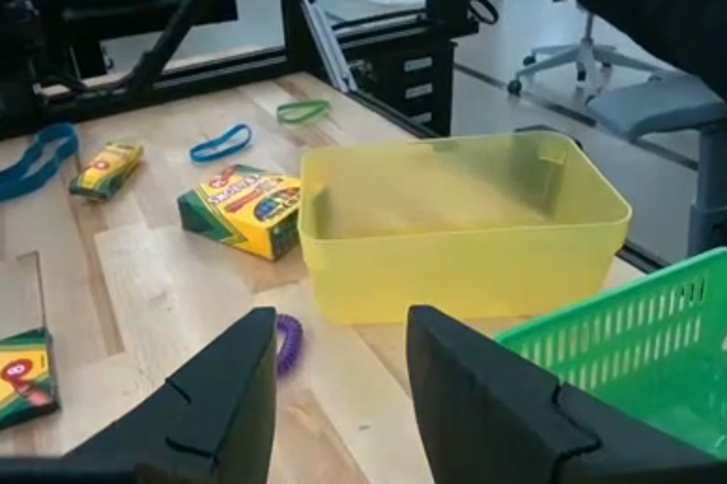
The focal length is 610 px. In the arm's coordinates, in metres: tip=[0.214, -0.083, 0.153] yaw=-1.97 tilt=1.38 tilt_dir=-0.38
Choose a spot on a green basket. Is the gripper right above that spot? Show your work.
Green basket: pixel (718, 348)
Spot straight below the gripper: below the image
Offset right in the image ≈ 0.200 m
Offset up in the image ≈ 0.153 m
Image right, in the arm's axes = (cos(yaw), sin(yaw)) = (cos(-1.97), sin(-1.97)) = (-0.389, -0.921)
Image up, in the arm's axes = (-sin(yaw), cos(yaw)) = (0.921, -0.389)
Move = offset right × image right + offset up × image up = 0.200 × (-0.389, -0.921) + 0.153 × (0.921, -0.389) = (0.063, -0.244) m
Goal = tip + move = (0.214, -0.083) + (0.063, -0.244) = (0.277, -0.327) m
Distance to move = √(0.063² + (-0.244)²) = 0.252 m
Lined up (within 0.02 m)? 0.252 ≥ 0.02, so no
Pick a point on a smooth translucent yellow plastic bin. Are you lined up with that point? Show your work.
Smooth translucent yellow plastic bin: pixel (423, 247)
Spot straight below the gripper: below the image
Offset right in the image ≈ 0.052 m
Offset up in the image ≈ 0.194 m
Image right, in the arm's axes = (cos(yaw), sin(yaw)) = (cos(-1.97), sin(-1.97)) = (-0.389, -0.921)
Image up, in the arm's axes = (-sin(yaw), cos(yaw)) = (0.921, -0.389)
Move = offset right × image right + offset up × image up = 0.052 × (-0.389, -0.921) + 0.194 × (0.921, -0.389) = (0.158, -0.123) m
Goal = tip + move = (0.214, -0.083) + (0.158, -0.123) = (0.372, -0.206) m
Distance to move = √(0.158² + (-0.123)²) = 0.200 m
Lined up (within 0.02 m)? 0.200 ≥ 0.02, so no
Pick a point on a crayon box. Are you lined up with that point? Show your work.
Crayon box: pixel (240, 208)
Spot straight below the gripper: below the image
Offset right in the image ≈ -0.062 m
Offset up in the image ≈ 0.315 m
Image right, in the arm's axes = (cos(yaw), sin(yaw)) = (cos(-1.97), sin(-1.97)) = (-0.389, -0.921)
Image up, in the arm's axes = (-sin(yaw), cos(yaw)) = (0.921, -0.389)
Move = offset right × image right + offset up × image up = -0.062 × (-0.389, -0.921) + 0.315 × (0.921, -0.389) = (0.314, -0.065) m
Goal = tip + move = (0.214, -0.083) + (0.314, -0.065) = (0.528, -0.148) m
Distance to move = √(0.314² + (-0.065)²) = 0.321 m
Lined up (within 0.02 m)? 0.321 ≥ 0.02, so no
